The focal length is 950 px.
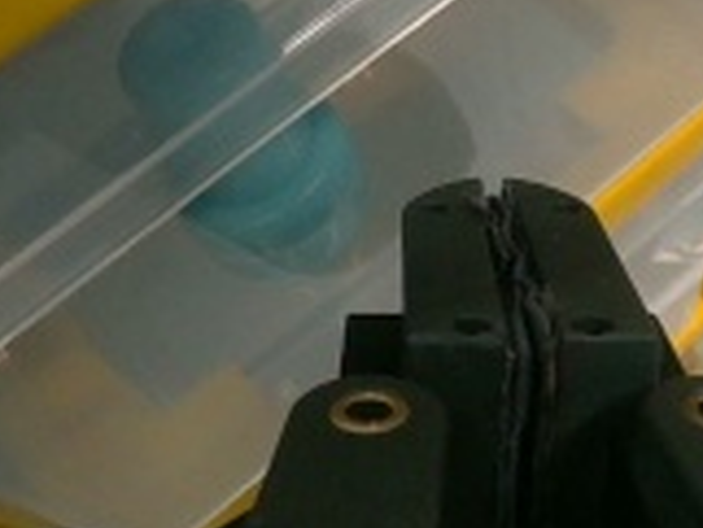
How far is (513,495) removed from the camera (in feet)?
0.280

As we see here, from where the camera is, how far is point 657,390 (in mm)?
77

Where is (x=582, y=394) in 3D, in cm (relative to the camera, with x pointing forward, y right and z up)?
(8.1, 2.0, -1.1)

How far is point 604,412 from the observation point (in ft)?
0.267

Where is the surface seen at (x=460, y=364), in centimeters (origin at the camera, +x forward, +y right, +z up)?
(8.2, 0.9, -0.9)

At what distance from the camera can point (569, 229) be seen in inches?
4.03

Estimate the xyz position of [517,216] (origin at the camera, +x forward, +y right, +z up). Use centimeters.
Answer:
(11.0, 2.0, 0.6)

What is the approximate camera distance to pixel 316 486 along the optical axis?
68mm

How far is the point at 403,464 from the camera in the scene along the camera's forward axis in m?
0.070

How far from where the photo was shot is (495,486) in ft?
0.277

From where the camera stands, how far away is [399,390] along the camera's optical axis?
7.9 cm

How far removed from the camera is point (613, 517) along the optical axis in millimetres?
84
